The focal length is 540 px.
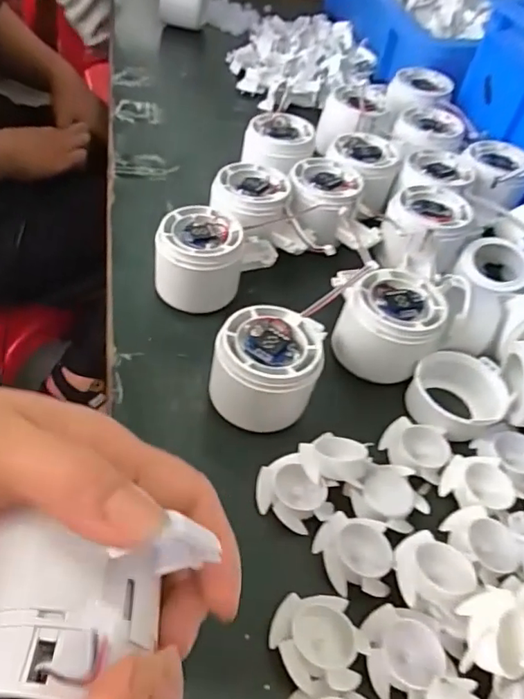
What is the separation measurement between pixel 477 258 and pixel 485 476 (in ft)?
0.641

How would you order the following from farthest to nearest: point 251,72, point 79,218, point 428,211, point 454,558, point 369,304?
point 79,218, point 251,72, point 428,211, point 369,304, point 454,558

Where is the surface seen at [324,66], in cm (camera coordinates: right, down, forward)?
(6.0, -29.8, 60.4)

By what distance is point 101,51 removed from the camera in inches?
40.64

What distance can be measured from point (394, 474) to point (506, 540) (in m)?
0.060

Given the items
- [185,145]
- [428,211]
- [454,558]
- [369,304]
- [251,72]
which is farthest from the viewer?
[251,72]

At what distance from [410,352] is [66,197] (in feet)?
1.677

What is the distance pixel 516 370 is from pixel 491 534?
98 mm

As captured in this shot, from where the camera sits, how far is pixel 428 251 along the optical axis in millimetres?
419

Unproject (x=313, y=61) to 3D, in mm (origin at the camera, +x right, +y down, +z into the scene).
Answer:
(48, -304, 604)

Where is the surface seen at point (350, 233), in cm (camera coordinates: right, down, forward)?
(6.3, -8.7, 43.1)

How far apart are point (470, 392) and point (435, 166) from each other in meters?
0.201

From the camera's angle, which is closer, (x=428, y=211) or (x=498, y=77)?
(x=428, y=211)

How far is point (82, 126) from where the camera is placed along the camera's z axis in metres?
0.681

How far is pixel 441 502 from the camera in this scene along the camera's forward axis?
0.312 metres

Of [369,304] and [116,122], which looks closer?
[369,304]

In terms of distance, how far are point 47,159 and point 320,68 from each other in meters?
0.338

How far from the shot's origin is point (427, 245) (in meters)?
0.417

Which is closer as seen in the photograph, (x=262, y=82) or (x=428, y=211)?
(x=428, y=211)

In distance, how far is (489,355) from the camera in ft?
1.195

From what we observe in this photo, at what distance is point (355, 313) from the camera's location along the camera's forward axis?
34.0 cm

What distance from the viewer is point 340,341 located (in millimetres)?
354

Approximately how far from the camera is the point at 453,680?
0.798 feet
